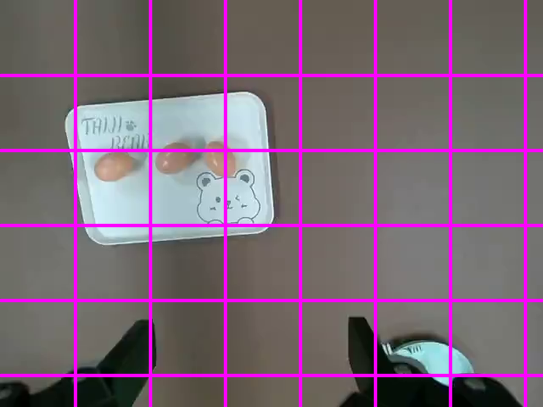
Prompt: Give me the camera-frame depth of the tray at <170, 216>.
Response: 21.0 inches

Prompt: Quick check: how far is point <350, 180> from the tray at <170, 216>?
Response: 11.7 inches

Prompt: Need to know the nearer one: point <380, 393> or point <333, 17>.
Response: point <380, 393>

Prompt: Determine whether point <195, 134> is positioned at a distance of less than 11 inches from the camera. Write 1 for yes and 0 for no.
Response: 0

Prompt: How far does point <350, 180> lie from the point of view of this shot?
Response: 20.7 inches

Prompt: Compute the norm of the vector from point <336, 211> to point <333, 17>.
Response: 11.5 inches

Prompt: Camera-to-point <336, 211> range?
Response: 21.1 inches

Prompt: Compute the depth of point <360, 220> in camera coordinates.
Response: 21.2 inches

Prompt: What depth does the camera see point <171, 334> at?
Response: 22.7 inches

